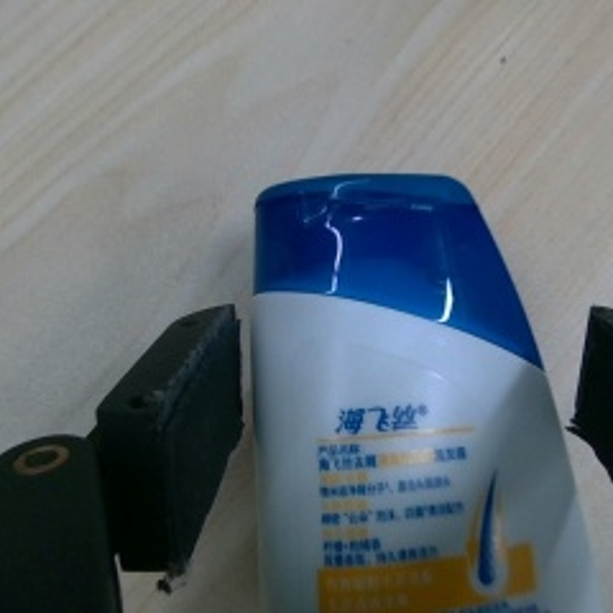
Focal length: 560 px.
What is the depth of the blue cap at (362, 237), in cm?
10.0
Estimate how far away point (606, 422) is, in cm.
9.0
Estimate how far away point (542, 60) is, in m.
0.142
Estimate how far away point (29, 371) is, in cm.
12.0
